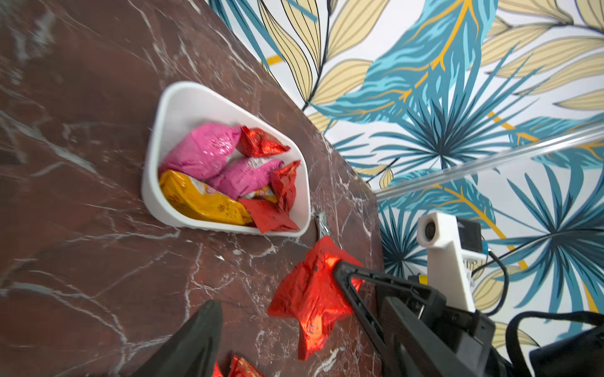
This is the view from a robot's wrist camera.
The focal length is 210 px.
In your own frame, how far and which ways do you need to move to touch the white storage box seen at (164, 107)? left: 0.141 metres, up: 0.059 metres, forward: 0.166 metres
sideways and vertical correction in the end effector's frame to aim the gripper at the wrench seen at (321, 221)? right: 0.048 metres, down: 0.201 metres
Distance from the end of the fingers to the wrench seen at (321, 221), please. 0.401 metres
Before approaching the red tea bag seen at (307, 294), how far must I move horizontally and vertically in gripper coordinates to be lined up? right: 0.005 metres, down: 0.074 metres
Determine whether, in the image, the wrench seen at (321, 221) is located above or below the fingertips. above
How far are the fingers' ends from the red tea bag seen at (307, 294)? 0.098 metres
